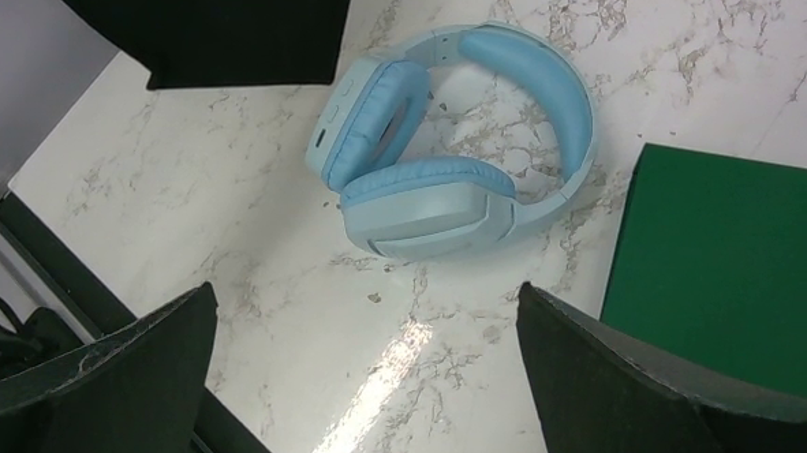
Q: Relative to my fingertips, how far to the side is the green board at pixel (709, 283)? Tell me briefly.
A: Roughly 19.6 centimetres to the right.
